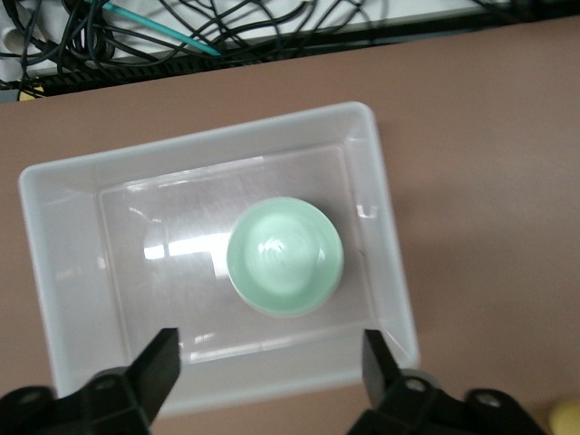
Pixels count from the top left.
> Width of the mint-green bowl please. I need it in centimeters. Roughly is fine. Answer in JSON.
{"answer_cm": 13}
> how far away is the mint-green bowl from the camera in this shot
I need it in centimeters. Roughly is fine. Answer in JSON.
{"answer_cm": 41}
